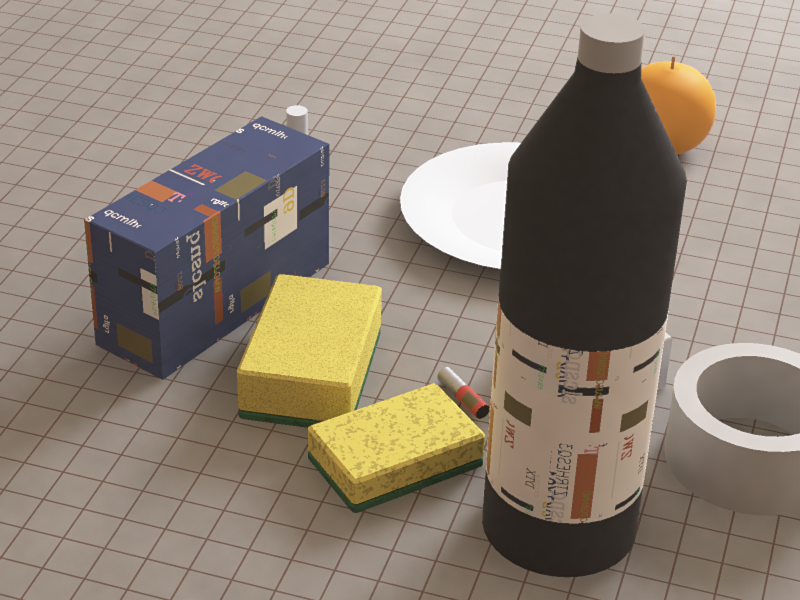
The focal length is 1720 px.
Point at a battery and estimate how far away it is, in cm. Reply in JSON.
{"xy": [463, 393], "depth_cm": 106.3}
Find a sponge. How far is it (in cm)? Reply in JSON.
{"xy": [309, 351], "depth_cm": 104.7}
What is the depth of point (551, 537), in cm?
93.1
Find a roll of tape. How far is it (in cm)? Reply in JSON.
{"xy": [728, 452], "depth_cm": 97.4}
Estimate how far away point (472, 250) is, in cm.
119.0
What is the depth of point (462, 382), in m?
1.070
